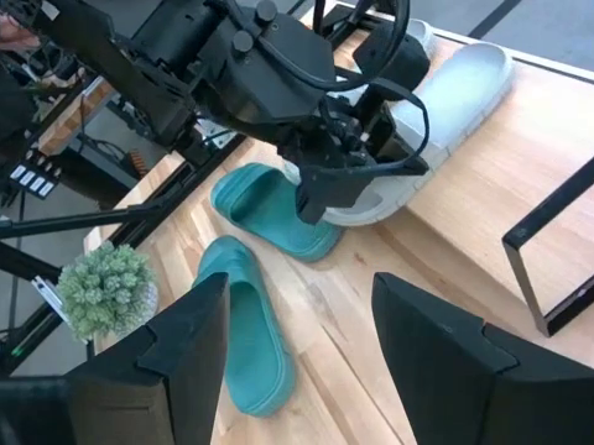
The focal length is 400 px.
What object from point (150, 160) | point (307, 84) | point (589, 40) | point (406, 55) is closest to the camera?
point (307, 84)

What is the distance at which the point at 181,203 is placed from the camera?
2.485 feet

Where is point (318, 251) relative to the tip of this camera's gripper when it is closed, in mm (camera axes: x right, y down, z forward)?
(23, 19, 399)

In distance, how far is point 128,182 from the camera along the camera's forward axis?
174.8 centimetres

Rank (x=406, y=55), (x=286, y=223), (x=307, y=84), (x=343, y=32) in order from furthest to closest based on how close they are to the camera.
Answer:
(x=343, y=32)
(x=286, y=223)
(x=406, y=55)
(x=307, y=84)

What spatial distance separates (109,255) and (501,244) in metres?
0.504

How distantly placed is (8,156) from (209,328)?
1958 mm

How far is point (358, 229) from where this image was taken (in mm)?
512

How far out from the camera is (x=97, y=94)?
4.900 feet

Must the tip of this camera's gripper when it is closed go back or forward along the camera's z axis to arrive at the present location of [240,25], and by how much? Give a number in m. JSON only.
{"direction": "forward", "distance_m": 0.132}

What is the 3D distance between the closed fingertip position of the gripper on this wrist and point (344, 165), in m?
0.203

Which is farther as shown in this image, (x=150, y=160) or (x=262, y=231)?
(x=150, y=160)

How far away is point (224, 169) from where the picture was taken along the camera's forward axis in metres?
0.732

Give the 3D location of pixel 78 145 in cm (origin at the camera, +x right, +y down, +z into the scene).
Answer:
(-89.6, -31.8, 158.6)

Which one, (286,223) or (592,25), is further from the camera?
(592,25)

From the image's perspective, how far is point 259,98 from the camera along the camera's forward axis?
24.5 centimetres

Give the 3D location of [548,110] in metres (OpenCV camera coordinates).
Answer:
(0.243, -0.109, 0.400)

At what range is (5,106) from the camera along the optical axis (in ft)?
5.114

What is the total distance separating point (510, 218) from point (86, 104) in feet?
5.168

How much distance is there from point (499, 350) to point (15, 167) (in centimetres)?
194.5

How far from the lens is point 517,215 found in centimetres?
36.6

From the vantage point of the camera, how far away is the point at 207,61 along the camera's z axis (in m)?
0.263

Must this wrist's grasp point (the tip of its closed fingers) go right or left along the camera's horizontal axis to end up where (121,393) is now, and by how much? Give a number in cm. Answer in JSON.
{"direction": "left", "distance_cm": 2.2}

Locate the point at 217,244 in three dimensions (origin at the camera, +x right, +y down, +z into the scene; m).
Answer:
(-0.117, 0.031, 0.582)

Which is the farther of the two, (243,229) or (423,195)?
(243,229)

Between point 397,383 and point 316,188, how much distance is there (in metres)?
0.243

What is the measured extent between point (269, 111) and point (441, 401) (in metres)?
0.204
